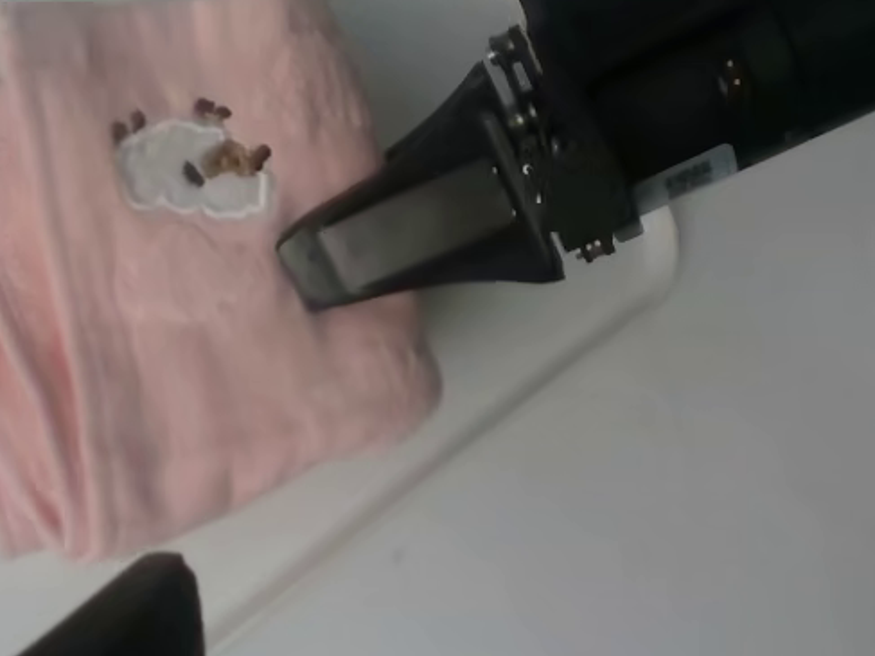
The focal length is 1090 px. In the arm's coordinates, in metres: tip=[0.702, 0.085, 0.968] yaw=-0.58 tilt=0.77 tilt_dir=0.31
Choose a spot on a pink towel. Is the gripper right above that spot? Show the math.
Pink towel: pixel (130, 362)
Spot straight below the gripper: (101, 546)
Gap right in the picture ≈ -0.012 m, after correcting for the viewing angle (in raw pixels, the point is right of the landing spot)
Gap up in the picture ≈ 0.044 m
Picture right, in the arm's axes = (cos(yaw), sin(yaw)) = (cos(-0.58), sin(-0.58)) = (0.836, -0.548)
Picture up, in the arm's axes = (-sin(yaw), cos(yaw)) = (0.548, 0.836)
Move = gap right * picture right + gap up * picture up = -0.012 * (0.836, -0.548) + 0.044 * (0.548, 0.836) = (0.014, 0.043) m
Goal = tip + move = (0.702, 0.085) + (0.014, 0.043) = (0.716, 0.128) m
Length of the move = sqrt(0.014^2 + 0.043^2) = 0.045 m
Lined up (within 0.02 m)? 0.045 >= 0.02, so no
